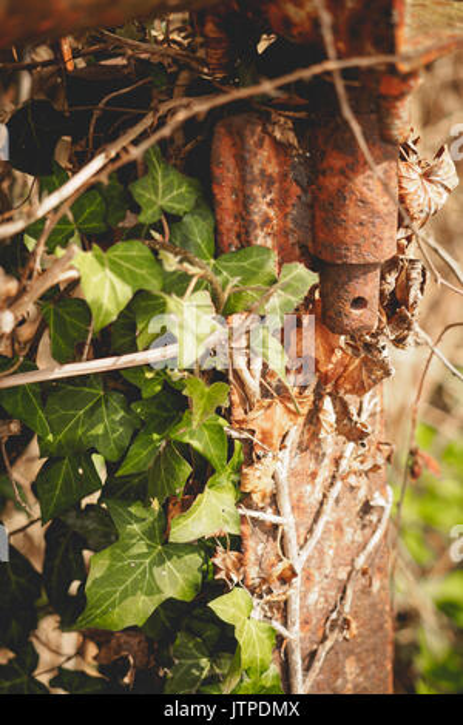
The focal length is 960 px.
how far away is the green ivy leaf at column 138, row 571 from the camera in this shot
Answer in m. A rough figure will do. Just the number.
0.47
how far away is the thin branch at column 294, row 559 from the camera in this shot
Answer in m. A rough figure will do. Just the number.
0.49
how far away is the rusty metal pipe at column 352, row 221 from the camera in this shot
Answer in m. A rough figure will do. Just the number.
0.43
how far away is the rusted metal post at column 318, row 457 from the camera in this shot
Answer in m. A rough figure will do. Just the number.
0.50
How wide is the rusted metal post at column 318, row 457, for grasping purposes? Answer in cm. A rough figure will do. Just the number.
7
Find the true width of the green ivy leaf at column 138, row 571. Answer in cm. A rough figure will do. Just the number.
6
